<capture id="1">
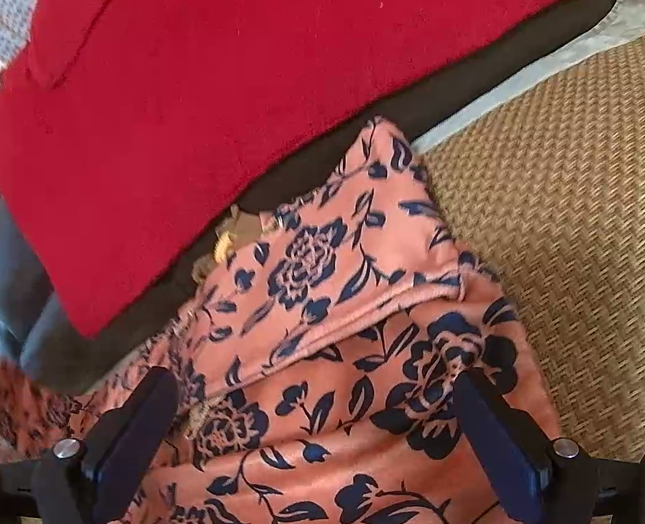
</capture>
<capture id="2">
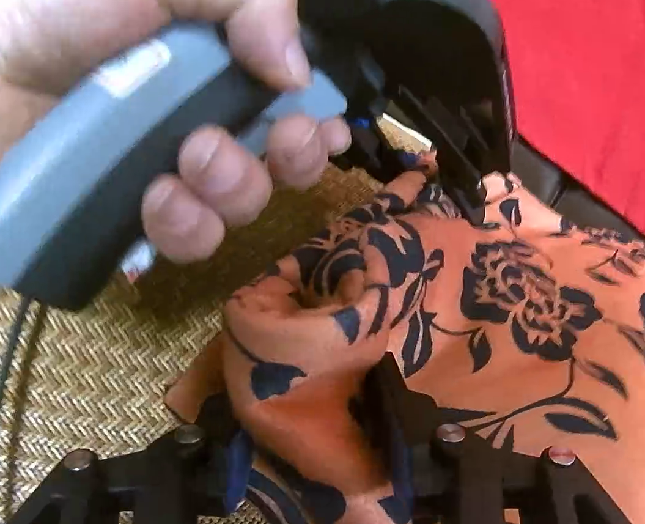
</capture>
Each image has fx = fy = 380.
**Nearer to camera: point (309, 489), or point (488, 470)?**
point (488, 470)

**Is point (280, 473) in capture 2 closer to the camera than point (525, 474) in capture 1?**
no

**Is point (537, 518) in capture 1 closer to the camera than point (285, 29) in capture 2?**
yes

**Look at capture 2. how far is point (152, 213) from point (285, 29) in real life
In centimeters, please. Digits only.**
5.6

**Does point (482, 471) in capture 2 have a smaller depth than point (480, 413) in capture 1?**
yes

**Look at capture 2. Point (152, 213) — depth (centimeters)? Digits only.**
8.7

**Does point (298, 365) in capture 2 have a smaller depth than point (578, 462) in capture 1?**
no

